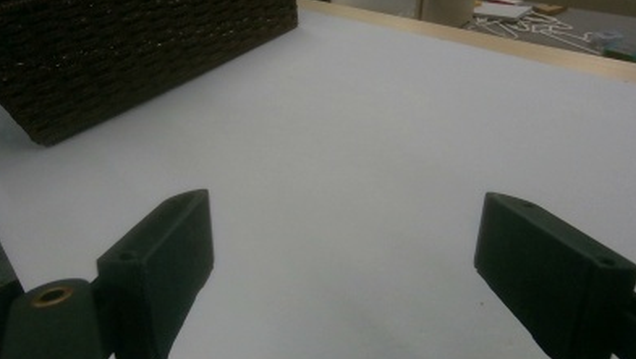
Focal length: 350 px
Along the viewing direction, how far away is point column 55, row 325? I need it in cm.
The depth is 5.3 centimetres.
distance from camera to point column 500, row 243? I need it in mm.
It's about 91 millimetres away.
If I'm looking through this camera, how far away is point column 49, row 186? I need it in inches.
11.9 inches, roughly.
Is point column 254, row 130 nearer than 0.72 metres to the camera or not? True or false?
True.
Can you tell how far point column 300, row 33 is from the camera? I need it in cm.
51.1 centimetres or so.
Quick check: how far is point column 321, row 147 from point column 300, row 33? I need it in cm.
About 26.9 centimetres, straight-line.
